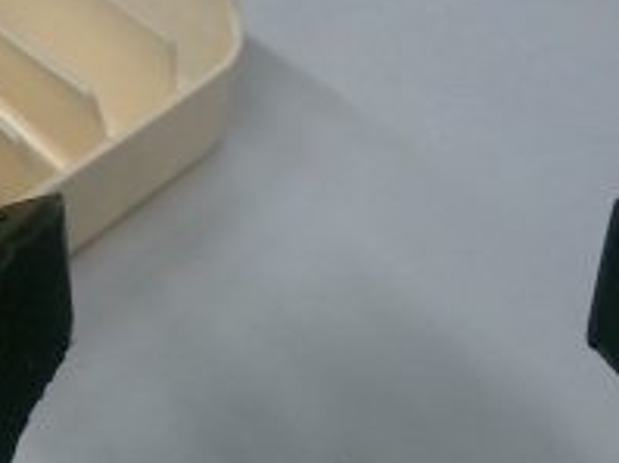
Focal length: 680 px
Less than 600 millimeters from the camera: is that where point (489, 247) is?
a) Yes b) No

a)

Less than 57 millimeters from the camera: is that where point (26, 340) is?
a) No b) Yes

a)

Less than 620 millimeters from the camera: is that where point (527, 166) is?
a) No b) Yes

b)

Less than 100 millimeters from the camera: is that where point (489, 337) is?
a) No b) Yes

a)

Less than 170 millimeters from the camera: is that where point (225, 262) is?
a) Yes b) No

b)

